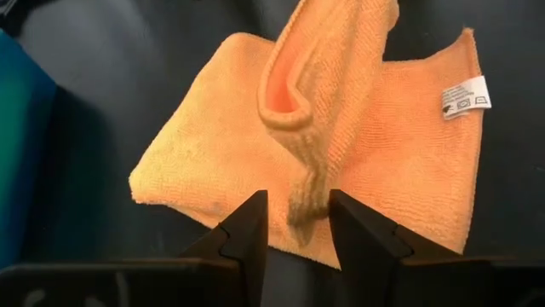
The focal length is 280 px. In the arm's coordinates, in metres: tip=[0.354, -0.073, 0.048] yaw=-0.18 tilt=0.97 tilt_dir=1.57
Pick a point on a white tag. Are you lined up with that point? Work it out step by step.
White tag: at (466, 96)
Spot straight below the gripper: (304, 213)
Offset right in the picture ~ 0.093 m
Offset up in the picture ~ 0.068 m
Picture right, in the arm's axes = (cos(yaw), sin(yaw)) = (cos(-0.18), sin(-0.18)) = (0.984, -0.179)
Picture up, in the arm's axes = (-sin(yaw), cos(yaw)) = (0.179, 0.984)
Move = offset right * picture right + offset up * picture up = 0.093 * (0.984, -0.179) + 0.068 * (0.179, 0.984) = (0.104, 0.050) m
Target = tip + move = (0.354, -0.073) + (0.104, 0.050) = (0.458, -0.023) m
Distance to move = sqrt(0.104**2 + 0.050**2) = 0.115 m
Lined up (within 0.02 m)? 0.115 >= 0.02, so no
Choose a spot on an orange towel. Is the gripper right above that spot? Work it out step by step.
Orange towel: at (341, 141)
Spot straight below the gripper: (304, 213)
Offset right in the picture ~ 0.020 m
Offset up in the picture ~ 0.033 m
Picture right, in the arm's axes = (cos(yaw), sin(yaw)) = (cos(-0.18), sin(-0.18)) = (0.984, -0.179)
Picture up, in the arm's axes = (-sin(yaw), cos(yaw)) = (0.179, 0.984)
Move = offset right * picture right + offset up * picture up = 0.020 * (0.984, -0.179) + 0.033 * (0.179, 0.984) = (0.026, 0.029) m
Target = tip + move = (0.354, -0.073) + (0.026, 0.029) = (0.380, -0.044) m
Distance to move = sqrt(0.026**2 + 0.029**2) = 0.039 m
Lined up (within 0.02 m)? 0.039 >= 0.02, so no
